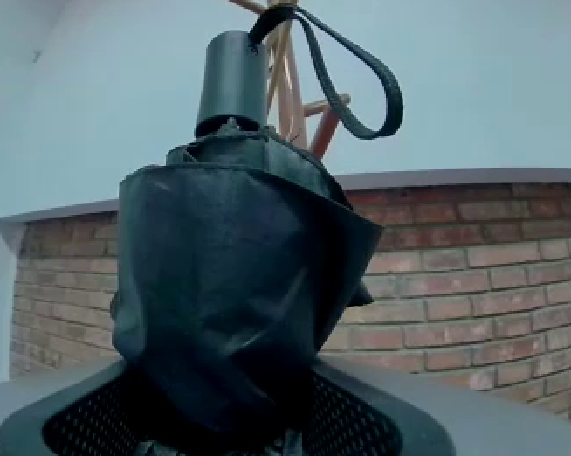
What is the distance between the camera and the point at (9, 404)? 4.2 cm
What is the distance between the camera and the folded umbrella @ (234, 285)? 6.7 cm
What is the distance between the camera and the point at (63, 198)? 62.2 cm
What is the distance between the camera and the point at (343, 322)? 60.7 cm
What is the distance between the camera and the point at (325, 137)? 25.0 cm
What is the distance between the camera and the point at (203, 308)? 6.4 cm
How far away does the point at (95, 236) sit from the point where this was shot? 74.8 cm
I want to know how far the point at (206, 7) is from the camera. 76.0 cm
